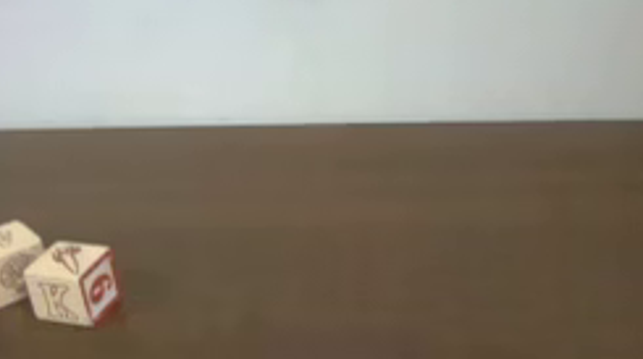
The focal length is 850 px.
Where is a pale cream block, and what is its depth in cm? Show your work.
Position in the image: (72, 273)
Edges: (27, 284), (116, 284)
Apparent size = 116 − 27 = 89 px
Physical size ≈ 4.1 cm
Depth = focal length × physical size / apparent size = 850 × 4.1 / 89 = 39.2 cm
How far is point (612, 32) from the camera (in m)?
0.586
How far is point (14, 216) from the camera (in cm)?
51.8
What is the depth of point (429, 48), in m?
0.599
